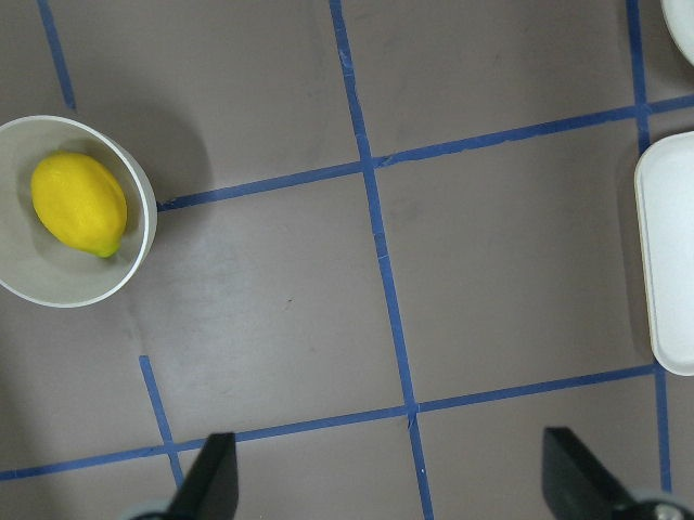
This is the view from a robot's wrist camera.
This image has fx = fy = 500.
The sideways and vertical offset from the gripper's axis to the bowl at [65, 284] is 25.4 centimeters left and 0.7 centimeters up.
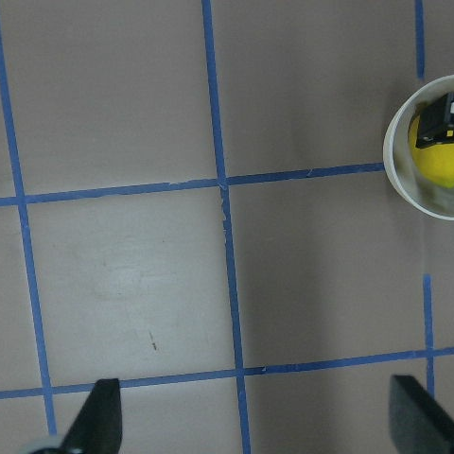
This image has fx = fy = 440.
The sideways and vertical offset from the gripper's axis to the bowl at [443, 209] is 23.4 centimeters right and 4.2 centimeters up.
